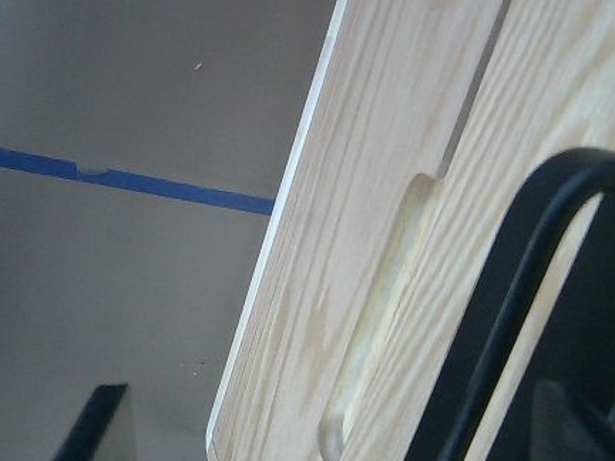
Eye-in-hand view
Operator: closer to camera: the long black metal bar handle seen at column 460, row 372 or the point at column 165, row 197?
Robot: the long black metal bar handle seen at column 460, row 372
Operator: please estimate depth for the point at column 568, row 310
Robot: 155 millimetres
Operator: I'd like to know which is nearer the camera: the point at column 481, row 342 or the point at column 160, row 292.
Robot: the point at column 481, row 342
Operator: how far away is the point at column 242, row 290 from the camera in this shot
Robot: 410 millimetres
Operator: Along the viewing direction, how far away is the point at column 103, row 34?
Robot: 337 millimetres
